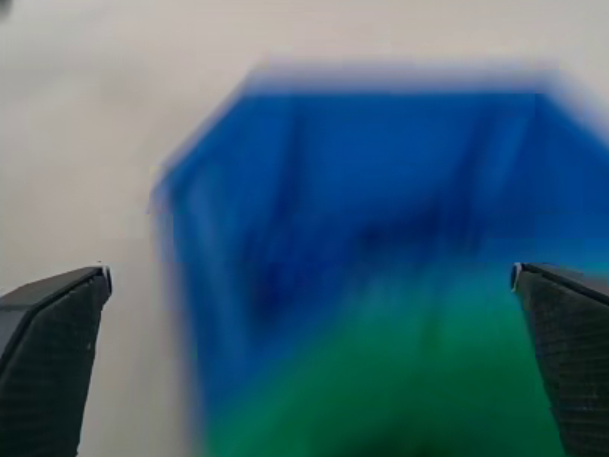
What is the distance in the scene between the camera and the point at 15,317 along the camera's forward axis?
0.237 feet

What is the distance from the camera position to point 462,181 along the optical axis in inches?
11.24

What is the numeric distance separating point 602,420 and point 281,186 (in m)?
0.19

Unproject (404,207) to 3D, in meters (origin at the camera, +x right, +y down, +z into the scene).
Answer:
(0.047, -0.010, 0.284)

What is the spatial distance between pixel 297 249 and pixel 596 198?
12.7 cm

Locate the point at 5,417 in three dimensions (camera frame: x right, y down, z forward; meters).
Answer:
(-0.032, 0.020, 0.062)

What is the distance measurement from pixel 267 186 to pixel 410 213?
0.243 ft

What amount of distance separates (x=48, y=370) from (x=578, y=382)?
0.07 m

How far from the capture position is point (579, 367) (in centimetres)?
8.4

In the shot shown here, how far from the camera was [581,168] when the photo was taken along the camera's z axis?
25.5 centimetres

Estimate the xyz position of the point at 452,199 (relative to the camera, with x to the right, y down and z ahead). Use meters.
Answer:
(0.071, -0.014, 0.289)

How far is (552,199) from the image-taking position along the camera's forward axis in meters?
0.27

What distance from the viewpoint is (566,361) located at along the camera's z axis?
3.45 inches

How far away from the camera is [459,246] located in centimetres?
29.6

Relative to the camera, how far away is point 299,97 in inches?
9.32

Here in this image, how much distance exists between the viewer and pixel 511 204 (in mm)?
292
